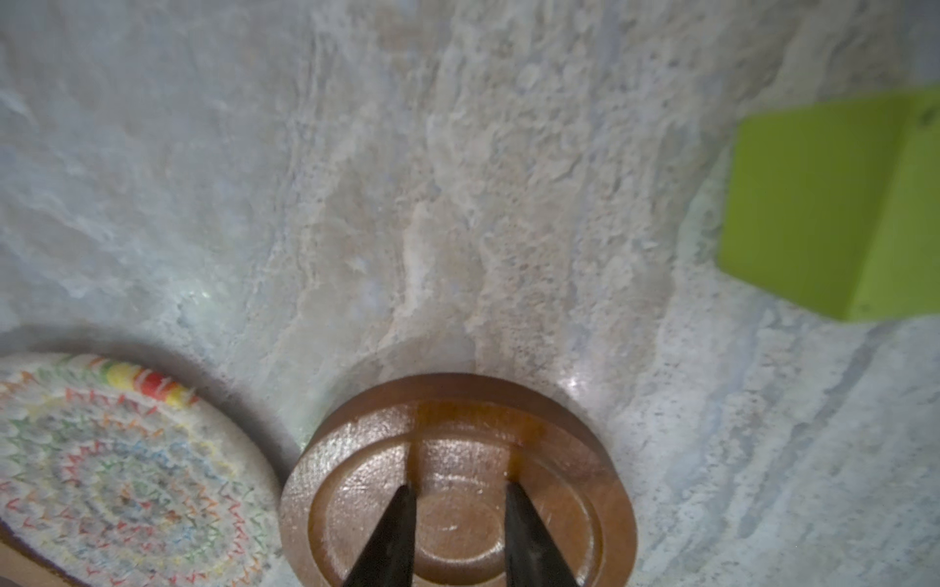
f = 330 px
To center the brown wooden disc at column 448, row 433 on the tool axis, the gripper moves 0.1 inches left and 0.8 inches up.
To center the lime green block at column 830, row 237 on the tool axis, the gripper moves 2.2 inches right and 2.9 inches up.
